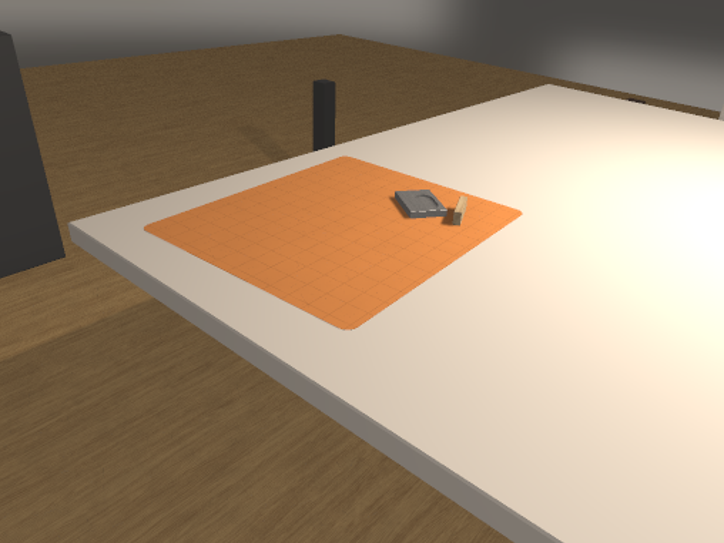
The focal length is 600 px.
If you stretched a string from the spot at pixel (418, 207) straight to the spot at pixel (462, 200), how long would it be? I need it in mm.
65

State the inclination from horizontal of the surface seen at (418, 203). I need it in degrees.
6

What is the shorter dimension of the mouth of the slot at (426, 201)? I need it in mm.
27

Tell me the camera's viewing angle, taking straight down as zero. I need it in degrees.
60

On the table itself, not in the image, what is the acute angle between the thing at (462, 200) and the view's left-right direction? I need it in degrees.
74

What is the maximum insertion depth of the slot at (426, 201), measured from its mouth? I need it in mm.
3

